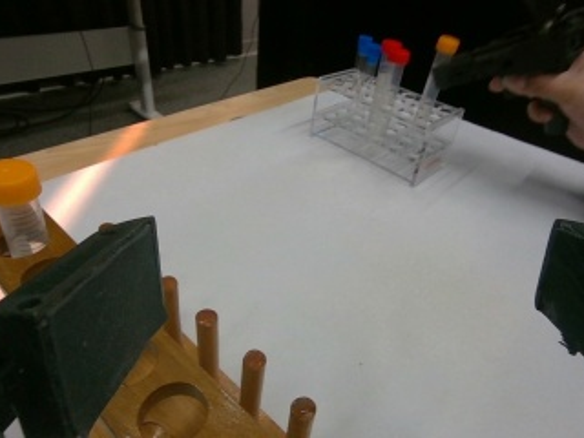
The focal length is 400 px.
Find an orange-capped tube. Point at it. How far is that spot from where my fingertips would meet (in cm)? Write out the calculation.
Where the fingertips would meet: pixel (345, 246), depth ≈ 11.4 cm
Orange-capped tube: pixel (6, 177), depth ≈ 16.1 cm
Forward = object depth - fingertip depth = 16.1 - 11.4 = 4.7 cm
Right of the fingertips ≈ -13.5 cm
Down from the fingertips ≈ -2.5 cm
Total distance = sqrt(forward^2 + right^2 + down^2) = sqrt(4.7^2 + (-13.5)^2 + (-2.5)^2) = 14.5 cm
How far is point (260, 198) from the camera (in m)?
0.388
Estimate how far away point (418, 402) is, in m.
0.240
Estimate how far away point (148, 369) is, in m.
0.146
